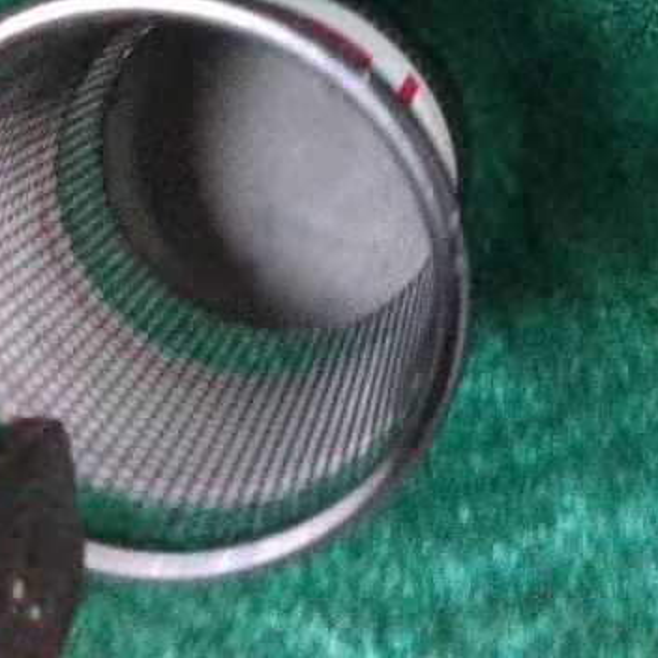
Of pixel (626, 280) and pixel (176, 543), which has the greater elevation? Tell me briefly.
It's pixel (176, 543).
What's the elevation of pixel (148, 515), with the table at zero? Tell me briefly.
It's 9cm up.
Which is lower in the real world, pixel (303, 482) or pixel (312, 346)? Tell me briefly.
Pixel (312, 346) is lower.
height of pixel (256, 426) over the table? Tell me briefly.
It's 6cm up.
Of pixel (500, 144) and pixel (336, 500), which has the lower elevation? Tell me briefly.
It's pixel (500, 144).
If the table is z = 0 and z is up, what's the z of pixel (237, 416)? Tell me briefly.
It's 5cm up.
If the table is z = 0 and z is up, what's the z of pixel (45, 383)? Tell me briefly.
It's 7cm up.
